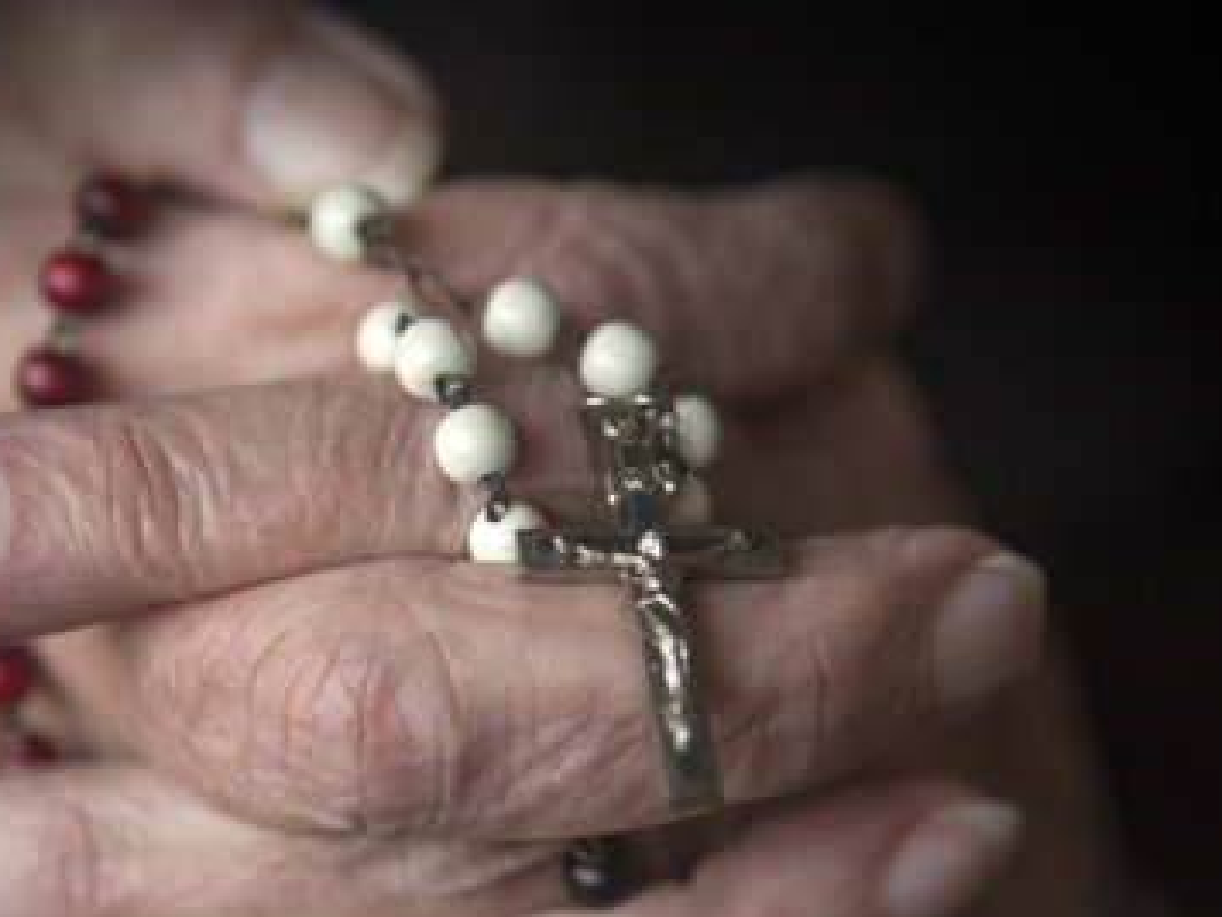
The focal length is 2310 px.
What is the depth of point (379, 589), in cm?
20.8
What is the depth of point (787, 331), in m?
0.259
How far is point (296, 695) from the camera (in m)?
0.204
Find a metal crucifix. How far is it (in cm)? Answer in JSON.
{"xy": [653, 578], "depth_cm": 20.5}
